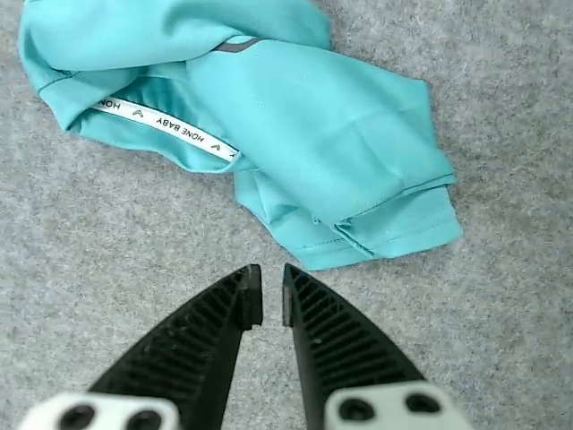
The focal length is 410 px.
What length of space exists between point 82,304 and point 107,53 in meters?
0.166

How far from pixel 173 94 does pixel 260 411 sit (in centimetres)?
21.4

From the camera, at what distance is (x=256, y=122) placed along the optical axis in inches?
7.43

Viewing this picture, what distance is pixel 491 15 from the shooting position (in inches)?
8.90

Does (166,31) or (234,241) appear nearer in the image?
(166,31)

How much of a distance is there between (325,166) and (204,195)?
9.5cm

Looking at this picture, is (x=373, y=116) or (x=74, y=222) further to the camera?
(x=74, y=222)

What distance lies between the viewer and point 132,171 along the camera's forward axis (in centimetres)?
25.5

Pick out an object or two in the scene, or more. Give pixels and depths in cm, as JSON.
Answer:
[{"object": "teal shirt", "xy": [295, 125], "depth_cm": 18.8}]

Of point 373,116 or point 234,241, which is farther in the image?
point 234,241

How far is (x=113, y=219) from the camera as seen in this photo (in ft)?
0.858

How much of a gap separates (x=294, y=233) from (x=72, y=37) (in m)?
0.152

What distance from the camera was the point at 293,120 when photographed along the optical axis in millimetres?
188

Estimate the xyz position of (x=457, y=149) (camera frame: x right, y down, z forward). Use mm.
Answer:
(107, -36, 240)

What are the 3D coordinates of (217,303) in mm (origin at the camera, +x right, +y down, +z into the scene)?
(-16, 26, 114)

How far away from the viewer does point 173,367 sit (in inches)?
3.43

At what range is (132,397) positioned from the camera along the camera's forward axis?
7.7cm

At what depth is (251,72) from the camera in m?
0.190
